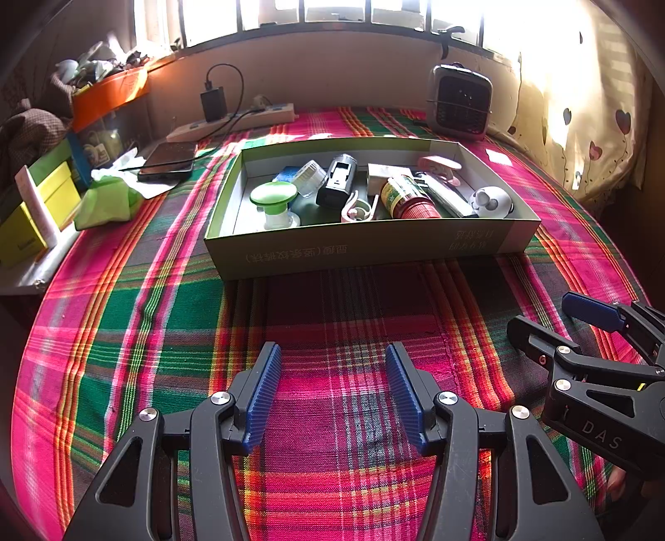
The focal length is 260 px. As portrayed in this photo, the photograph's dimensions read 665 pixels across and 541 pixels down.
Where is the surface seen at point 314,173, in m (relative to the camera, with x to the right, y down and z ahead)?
(-0.013, -0.084, 0.185)

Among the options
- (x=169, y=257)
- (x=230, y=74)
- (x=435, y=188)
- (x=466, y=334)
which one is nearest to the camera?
(x=466, y=334)

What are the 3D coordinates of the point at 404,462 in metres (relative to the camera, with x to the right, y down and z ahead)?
(0.033, 0.081, 0.092)

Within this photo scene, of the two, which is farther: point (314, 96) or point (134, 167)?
point (314, 96)

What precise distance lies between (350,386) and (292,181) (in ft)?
0.51

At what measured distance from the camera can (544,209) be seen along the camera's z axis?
0.23 meters

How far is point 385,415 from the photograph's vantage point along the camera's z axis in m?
0.11

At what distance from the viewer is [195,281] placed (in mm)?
161

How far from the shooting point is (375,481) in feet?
0.28

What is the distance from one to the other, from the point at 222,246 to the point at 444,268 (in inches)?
5.66

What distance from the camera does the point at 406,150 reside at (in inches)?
9.60

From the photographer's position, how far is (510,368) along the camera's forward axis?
0.12 meters

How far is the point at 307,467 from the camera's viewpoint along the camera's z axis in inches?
3.63

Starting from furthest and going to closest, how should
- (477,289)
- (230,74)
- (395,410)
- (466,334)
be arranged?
1. (230,74)
2. (477,289)
3. (466,334)
4. (395,410)

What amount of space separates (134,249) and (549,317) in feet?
1.16

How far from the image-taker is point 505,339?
12.8cm

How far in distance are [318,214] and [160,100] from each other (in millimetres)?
609

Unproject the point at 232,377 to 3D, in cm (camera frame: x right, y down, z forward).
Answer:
(-5.2, 4.9, 11.9)

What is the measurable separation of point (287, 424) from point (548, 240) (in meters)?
0.28

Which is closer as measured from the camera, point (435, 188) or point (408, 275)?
point (408, 275)

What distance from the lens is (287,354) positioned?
129mm

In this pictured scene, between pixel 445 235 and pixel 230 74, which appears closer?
pixel 445 235

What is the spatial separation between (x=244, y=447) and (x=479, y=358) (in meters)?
0.12
